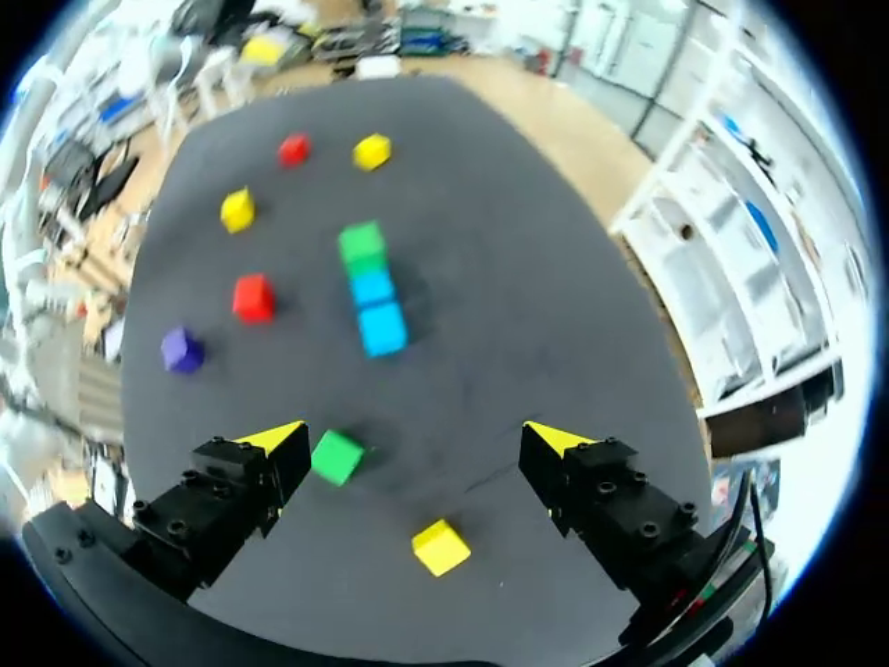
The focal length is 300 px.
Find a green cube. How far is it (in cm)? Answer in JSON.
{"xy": [338, 455], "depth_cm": 18.7}
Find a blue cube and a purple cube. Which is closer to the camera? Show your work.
Blue cube: pixel (384, 332), depth ≈ 22.9 cm
Purple cube: pixel (184, 353), depth ≈ 19.9 cm
Depths: 19.9 < 22.9
Closer: purple cube
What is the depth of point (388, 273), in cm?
28.6
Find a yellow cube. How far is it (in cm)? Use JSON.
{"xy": [439, 548], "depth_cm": 16.5}
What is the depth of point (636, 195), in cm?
109.6
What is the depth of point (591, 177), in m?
1.614
